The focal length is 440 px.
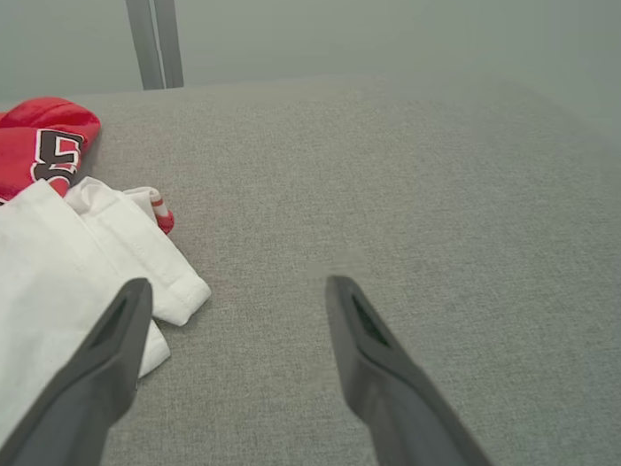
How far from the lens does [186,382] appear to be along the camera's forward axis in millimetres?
220

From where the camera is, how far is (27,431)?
57mm

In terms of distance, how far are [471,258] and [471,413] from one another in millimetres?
105

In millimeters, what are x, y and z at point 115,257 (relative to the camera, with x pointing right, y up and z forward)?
(-107, -13, 227)

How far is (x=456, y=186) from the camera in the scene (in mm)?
361

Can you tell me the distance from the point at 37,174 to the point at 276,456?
225mm

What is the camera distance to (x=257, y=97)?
46.5 centimetres

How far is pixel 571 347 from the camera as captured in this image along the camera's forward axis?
26.8 centimetres

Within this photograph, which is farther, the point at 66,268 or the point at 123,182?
the point at 123,182

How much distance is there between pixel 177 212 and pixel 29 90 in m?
0.619

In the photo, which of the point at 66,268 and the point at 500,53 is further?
the point at 500,53

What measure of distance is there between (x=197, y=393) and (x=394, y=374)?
166 mm

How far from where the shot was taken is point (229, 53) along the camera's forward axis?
0.767m

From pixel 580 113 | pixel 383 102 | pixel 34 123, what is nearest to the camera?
pixel 34 123

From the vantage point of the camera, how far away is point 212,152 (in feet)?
1.202

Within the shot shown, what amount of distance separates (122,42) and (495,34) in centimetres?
64.7

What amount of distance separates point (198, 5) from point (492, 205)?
1.936ft

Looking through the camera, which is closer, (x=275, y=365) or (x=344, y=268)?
(x=275, y=365)

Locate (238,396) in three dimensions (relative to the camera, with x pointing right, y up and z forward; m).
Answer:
(-0.037, -0.085, 0.221)

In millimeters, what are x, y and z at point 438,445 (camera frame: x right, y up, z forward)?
(19, -32, 70)

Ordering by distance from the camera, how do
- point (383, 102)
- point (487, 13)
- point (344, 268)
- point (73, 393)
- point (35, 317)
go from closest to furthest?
1. point (73, 393)
2. point (35, 317)
3. point (344, 268)
4. point (383, 102)
5. point (487, 13)

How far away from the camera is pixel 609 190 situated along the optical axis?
0.384 m

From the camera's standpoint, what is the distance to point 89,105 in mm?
441
